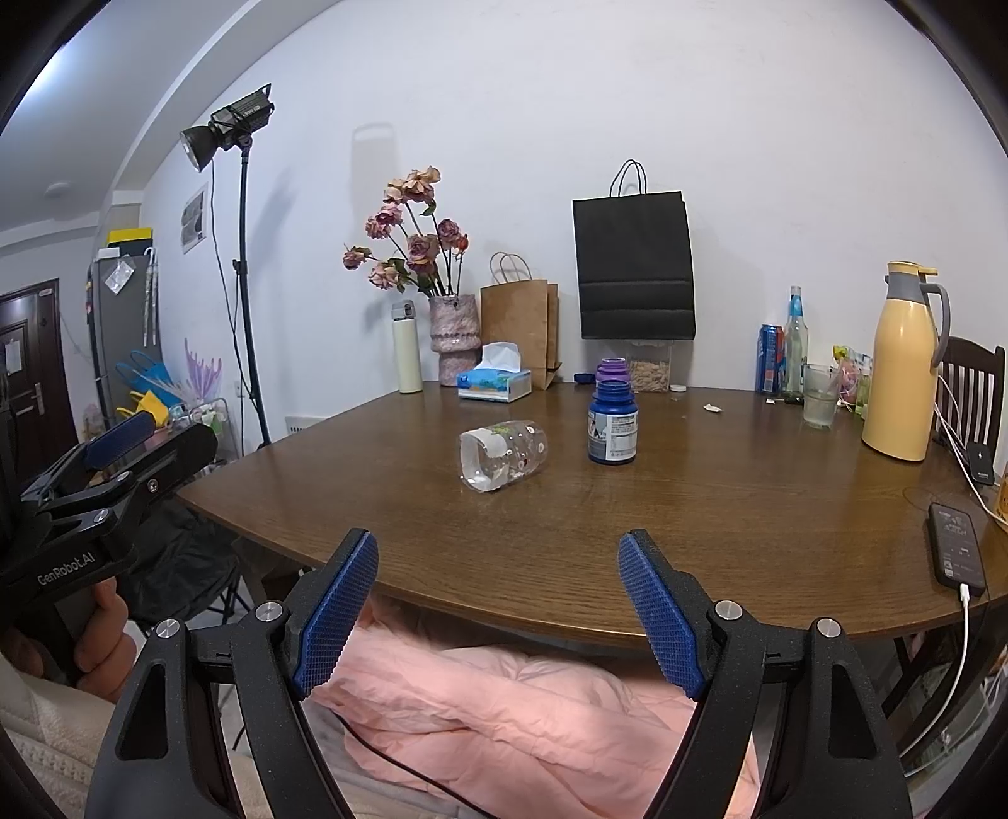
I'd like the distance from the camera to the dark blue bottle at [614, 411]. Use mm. approximately 448 millimeters
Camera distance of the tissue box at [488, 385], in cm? approximately 80.6 centimeters
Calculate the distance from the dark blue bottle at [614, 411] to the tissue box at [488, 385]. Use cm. approximately 39.8 centimeters
